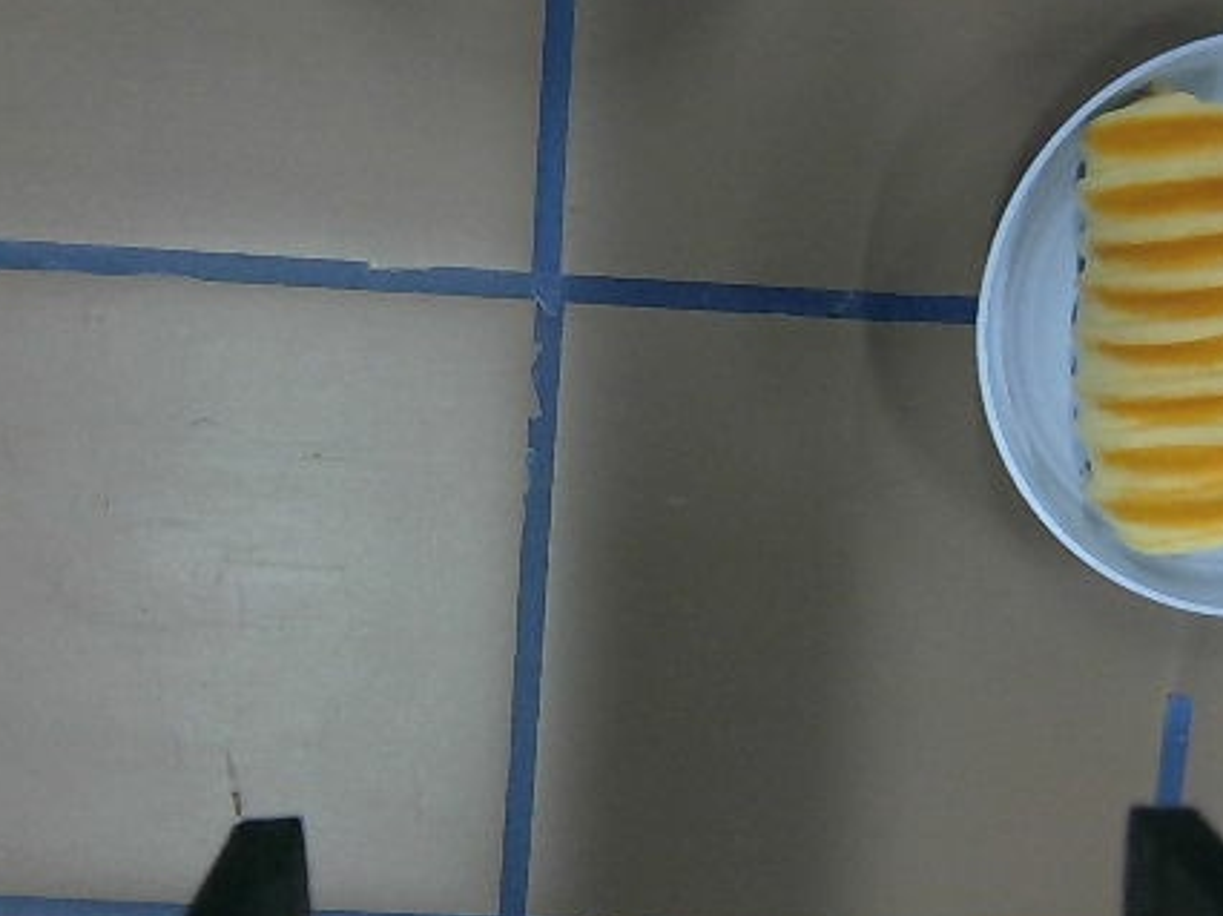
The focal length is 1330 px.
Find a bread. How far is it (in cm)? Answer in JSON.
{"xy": [1181, 371], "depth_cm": 43.4}
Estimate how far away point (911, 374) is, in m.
0.477
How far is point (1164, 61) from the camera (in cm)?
43.8
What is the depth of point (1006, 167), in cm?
47.0
